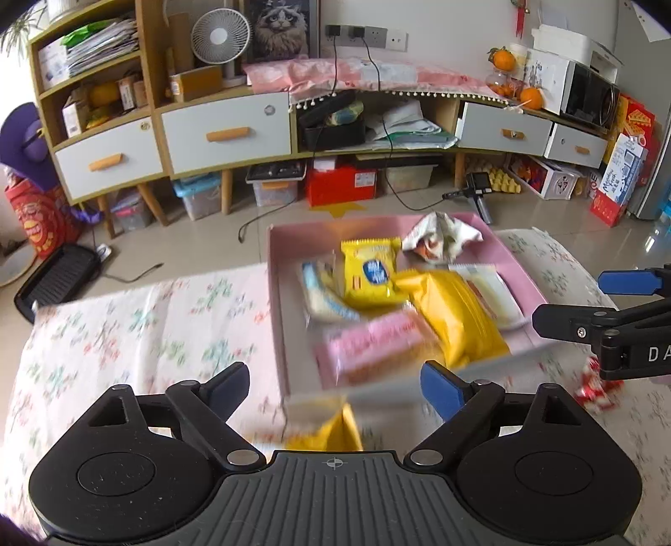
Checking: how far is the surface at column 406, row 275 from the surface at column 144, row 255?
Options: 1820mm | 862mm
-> 862mm
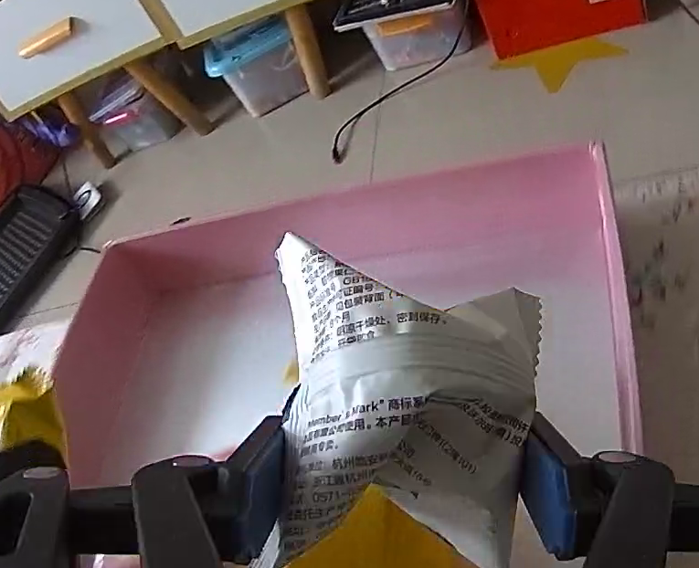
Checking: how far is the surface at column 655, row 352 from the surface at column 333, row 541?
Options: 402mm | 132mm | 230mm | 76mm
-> 132mm
